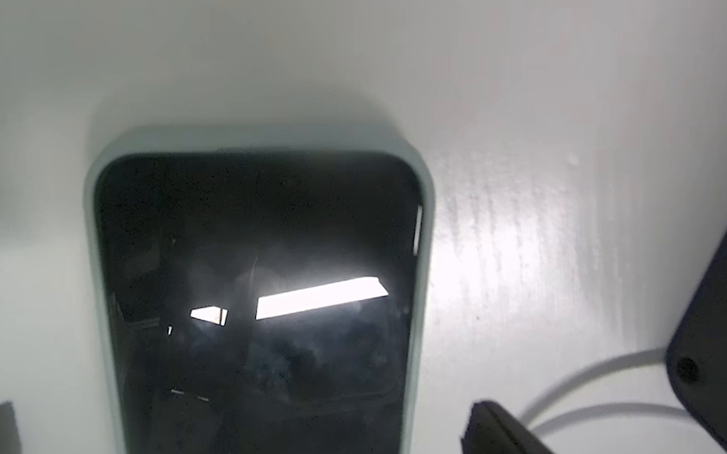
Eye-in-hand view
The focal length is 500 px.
Question: I'd like the distance from the camera to the surface at (180, 164). I need it in m. Tell me briefly.
Answer: The depth is 0.094 m.

Question: The surface at (308, 21) is how far from the camera? I need it in m. Tell me briefly.
Answer: About 0.097 m from the camera.

Question: Can you tell me which is farther away, the surface at (576, 266) or the surface at (340, 125)? Tell me briefly.
Answer: The surface at (576, 266) sits farther back.

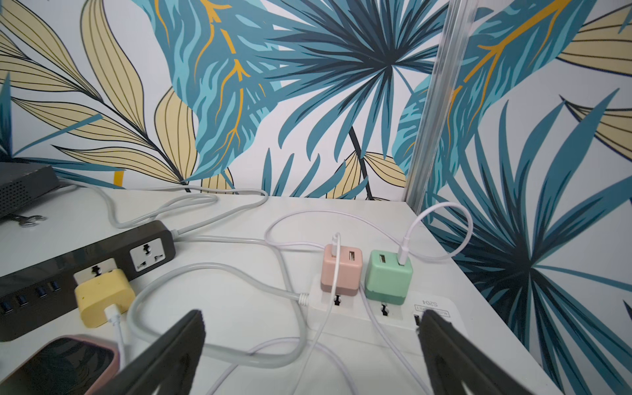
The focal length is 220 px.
Question: I'd like the distance from the camera to the surface at (197, 346). I need it in m. Tell me briefly.
Answer: The depth is 0.090 m.

Question: The surface at (332, 369) is how far from the camera? I need it in m. Tell me briefly.
Answer: About 0.207 m from the camera.

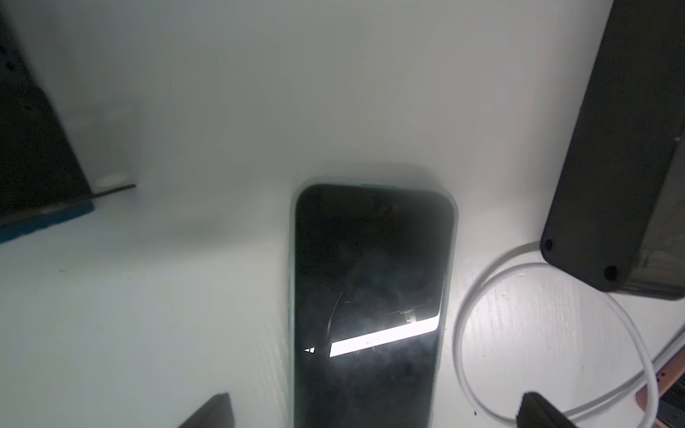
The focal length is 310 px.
Question: I'd like the distance from the camera to the surface at (519, 317). I need it in m. Tell me briefly.
Answer: The depth is 0.151 m.

Question: The surface at (469, 279) is how far from the camera? I need it in m. Tell me briefly.
Answer: About 0.148 m from the camera.

